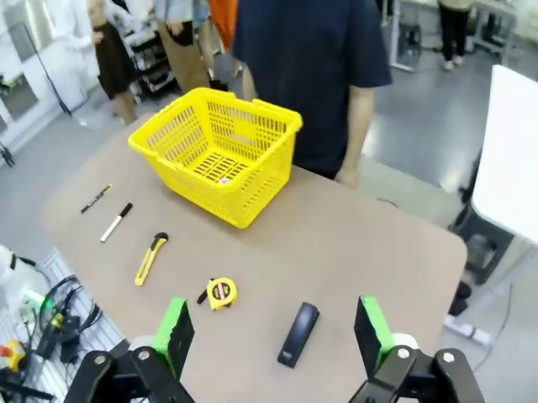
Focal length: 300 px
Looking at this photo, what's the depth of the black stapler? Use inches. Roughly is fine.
19 in.
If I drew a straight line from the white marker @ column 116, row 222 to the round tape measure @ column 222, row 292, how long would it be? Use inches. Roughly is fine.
15 in.
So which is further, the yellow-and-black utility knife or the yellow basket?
The yellow basket.
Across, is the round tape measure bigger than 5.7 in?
No.
